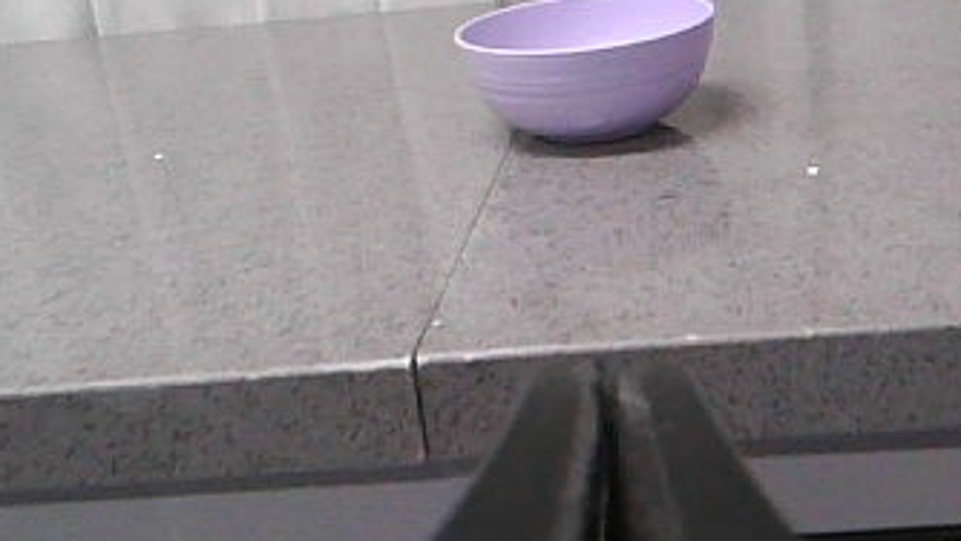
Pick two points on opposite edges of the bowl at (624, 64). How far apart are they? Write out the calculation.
True size ≈ 11.4 cm
Edge pixels: (474, 79), (706, 56)
Apparent size = √((706 - 474)² + (79 - 56)²) = 233 px
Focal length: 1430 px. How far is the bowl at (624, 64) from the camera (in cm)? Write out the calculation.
Depth = focal length × true size / apparent size = 1430 × 11.4 / 233 = 70.0 cm
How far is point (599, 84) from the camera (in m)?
0.675
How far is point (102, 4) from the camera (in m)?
1.134
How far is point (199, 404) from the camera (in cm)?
50.2
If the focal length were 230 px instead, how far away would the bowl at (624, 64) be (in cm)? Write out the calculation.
Depth = focal length × true size / apparent size = 230 × 11.4 / 233 = 11.3 cm
